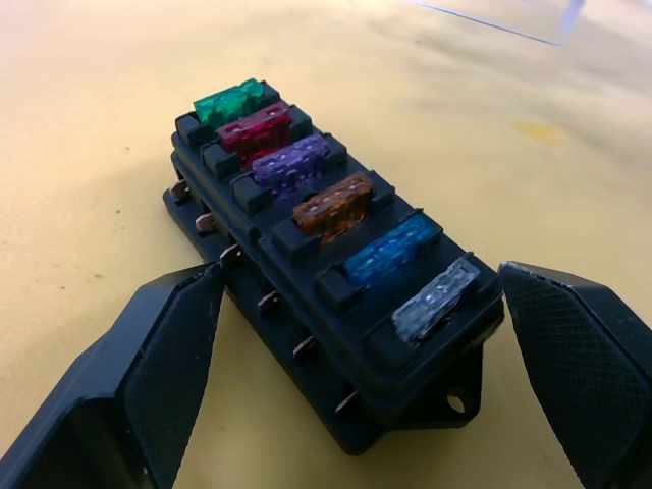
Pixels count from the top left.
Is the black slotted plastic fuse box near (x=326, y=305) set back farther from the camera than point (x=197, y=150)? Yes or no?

no

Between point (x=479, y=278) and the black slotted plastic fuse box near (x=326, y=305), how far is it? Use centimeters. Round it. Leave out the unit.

4

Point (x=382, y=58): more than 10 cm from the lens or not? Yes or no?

yes

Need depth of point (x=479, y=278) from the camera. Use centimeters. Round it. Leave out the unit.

9

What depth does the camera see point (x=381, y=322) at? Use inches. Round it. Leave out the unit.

3

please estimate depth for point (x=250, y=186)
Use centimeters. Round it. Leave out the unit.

10

